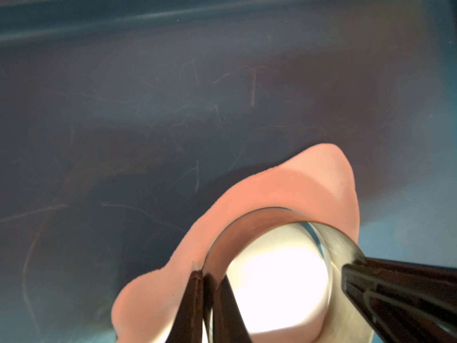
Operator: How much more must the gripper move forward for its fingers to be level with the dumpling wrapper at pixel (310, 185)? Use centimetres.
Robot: 3.8 cm
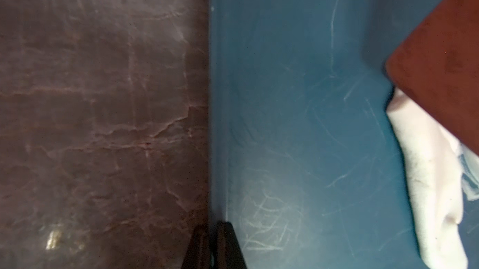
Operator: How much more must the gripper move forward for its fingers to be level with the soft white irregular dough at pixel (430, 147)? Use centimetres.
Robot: 2.4 cm
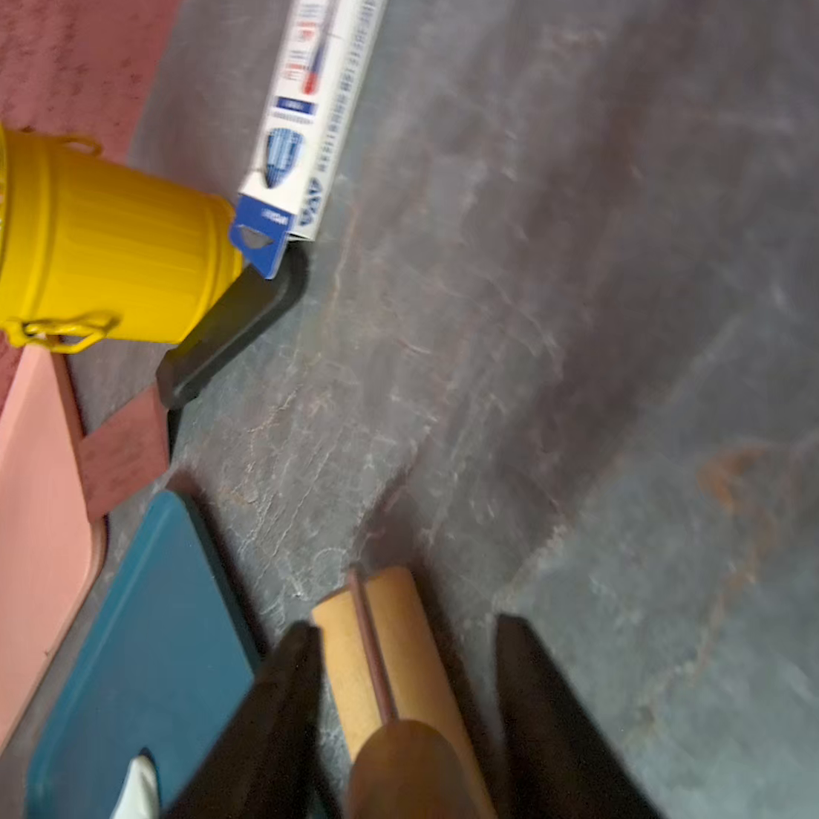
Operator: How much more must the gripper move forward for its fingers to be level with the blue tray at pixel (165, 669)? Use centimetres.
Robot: 13.9 cm
